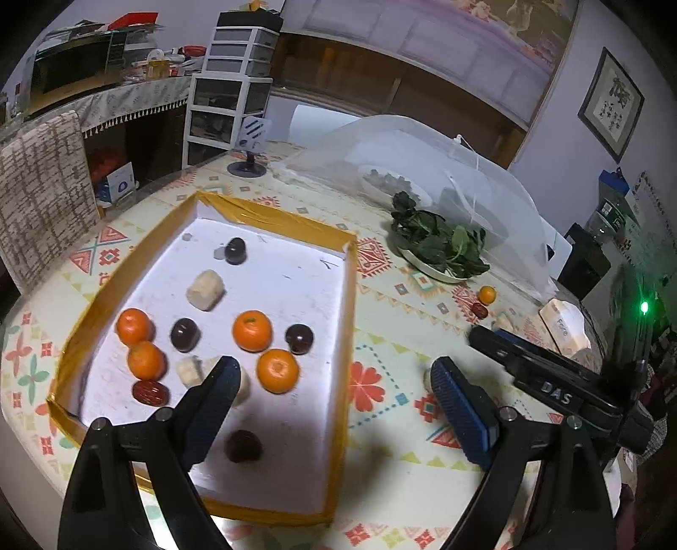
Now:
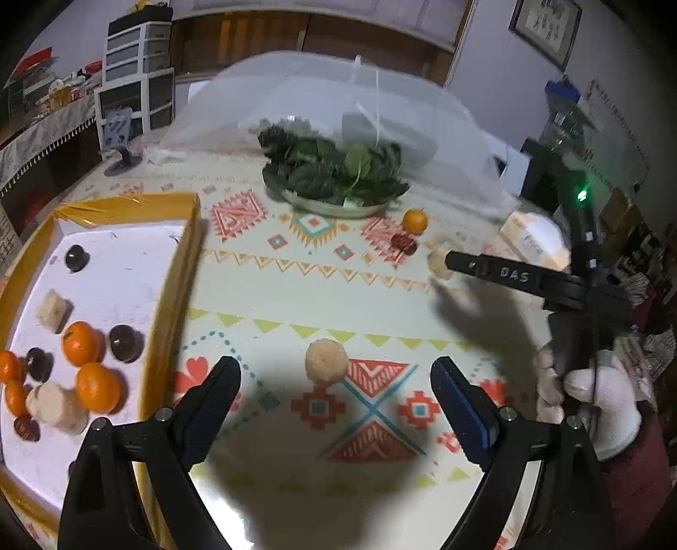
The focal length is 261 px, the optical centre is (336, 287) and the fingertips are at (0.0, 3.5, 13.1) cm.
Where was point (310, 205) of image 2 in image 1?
[421, 266]
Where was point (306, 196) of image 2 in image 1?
[422, 259]
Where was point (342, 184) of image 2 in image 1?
[445, 256]
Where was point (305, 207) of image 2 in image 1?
[417, 266]
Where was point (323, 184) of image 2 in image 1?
[436, 254]
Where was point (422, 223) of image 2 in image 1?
[492, 298]
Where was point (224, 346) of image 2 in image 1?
[373, 357]
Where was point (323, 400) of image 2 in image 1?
[431, 404]
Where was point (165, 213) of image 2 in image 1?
[319, 239]
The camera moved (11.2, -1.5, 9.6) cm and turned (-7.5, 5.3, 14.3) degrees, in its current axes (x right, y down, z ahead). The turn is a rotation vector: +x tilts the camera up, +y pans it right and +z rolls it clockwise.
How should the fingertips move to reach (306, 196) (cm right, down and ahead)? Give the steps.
In image 1: (422, 259)
Lens distortion: too large to triangulate
Depth by eye ~ 28.8 cm
Right of the camera ~ -3.5 cm
Down from the camera ~ -10.5 cm
From the fingertips = (right, down, depth) - fingertips = (-3.5, -10.5, 28.8) - (0.0, 3.5, 13.1) = (-3.5, -14.0, 15.7) cm
Between the fingers? no
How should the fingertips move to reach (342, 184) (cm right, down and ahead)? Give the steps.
In image 1: (445, 256)
Lens distortion: too large to triangulate
Depth by eye ~ 30.3 cm
Right of the camera ~ 0.8 cm
Down from the camera ~ -12.6 cm
From the fingertips = (right, down, depth) - fingertips = (0.8, -12.6, 30.3) - (0.0, 3.5, 13.1) = (0.8, -16.1, 17.2) cm
Between the fingers? no
